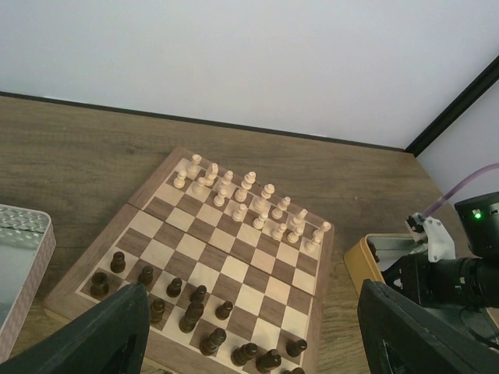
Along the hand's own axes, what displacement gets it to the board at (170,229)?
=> 10.5 cm to the left, 13.7 cm down, 25.8 cm forward
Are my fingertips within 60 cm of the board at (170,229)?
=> Yep
